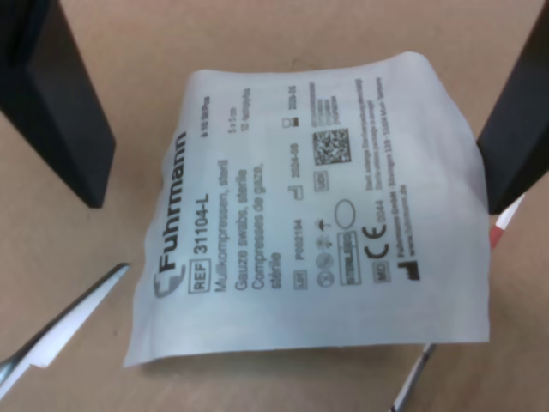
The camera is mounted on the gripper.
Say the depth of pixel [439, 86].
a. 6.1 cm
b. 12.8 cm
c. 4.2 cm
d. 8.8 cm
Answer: b
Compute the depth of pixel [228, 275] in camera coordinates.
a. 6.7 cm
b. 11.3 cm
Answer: b
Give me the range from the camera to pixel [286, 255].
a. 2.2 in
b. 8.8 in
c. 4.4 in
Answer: c
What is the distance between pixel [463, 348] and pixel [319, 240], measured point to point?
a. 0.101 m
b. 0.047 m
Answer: b
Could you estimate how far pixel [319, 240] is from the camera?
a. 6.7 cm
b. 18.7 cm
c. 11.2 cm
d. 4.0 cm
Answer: c
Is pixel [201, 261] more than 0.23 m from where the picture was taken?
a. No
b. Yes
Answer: a
